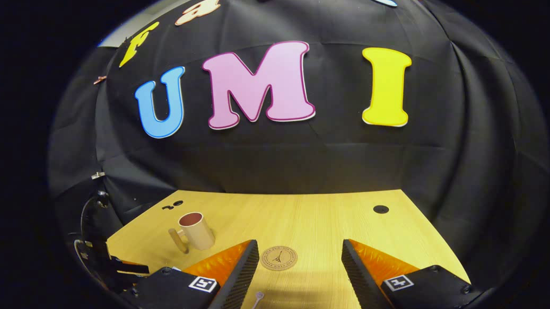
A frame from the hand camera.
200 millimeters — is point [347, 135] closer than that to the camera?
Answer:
no
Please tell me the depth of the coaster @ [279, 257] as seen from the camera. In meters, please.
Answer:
0.318 meters from the camera.
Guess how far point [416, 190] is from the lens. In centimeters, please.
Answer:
That's 49.6 centimeters.
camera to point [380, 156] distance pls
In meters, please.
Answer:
0.503 meters or so.
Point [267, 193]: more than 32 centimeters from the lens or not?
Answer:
yes
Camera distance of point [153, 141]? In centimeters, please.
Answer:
About 64.8 centimeters from the camera.
